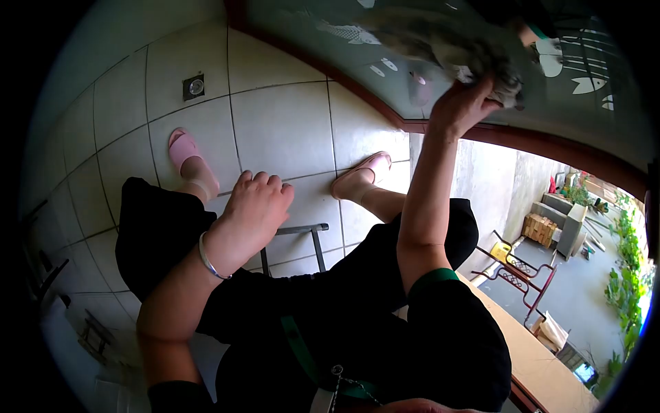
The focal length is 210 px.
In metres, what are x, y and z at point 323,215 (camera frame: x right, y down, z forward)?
(-0.058, 0.013, 0.764)

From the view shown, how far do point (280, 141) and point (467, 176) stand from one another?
93.9cm

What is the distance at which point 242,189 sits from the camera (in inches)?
9.58

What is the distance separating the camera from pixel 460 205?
1.427ft

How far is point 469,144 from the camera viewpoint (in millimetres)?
891

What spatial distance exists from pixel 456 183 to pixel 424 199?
0.790 meters

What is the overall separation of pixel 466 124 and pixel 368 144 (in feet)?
1.661

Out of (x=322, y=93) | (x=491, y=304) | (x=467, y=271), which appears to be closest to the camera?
(x=322, y=93)

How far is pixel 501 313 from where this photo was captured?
0.668 m

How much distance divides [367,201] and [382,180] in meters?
0.194

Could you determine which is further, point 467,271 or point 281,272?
point 467,271

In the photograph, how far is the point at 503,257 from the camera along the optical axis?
1.249m

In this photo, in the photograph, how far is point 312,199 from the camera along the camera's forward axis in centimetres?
73.6

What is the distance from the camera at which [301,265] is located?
0.790m

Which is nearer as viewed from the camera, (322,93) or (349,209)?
(322,93)

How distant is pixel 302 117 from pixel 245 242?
51.7cm

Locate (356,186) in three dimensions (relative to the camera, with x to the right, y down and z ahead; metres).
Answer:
(0.051, -0.076, 0.645)

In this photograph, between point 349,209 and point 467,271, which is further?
point 467,271

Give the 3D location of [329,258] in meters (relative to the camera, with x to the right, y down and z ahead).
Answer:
(-0.043, 0.193, 0.860)

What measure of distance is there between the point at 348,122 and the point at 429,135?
0.449 metres

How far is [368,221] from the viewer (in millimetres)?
836

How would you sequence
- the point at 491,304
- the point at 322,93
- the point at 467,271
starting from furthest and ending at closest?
the point at 467,271, the point at 491,304, the point at 322,93

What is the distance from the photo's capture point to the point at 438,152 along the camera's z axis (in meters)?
0.275
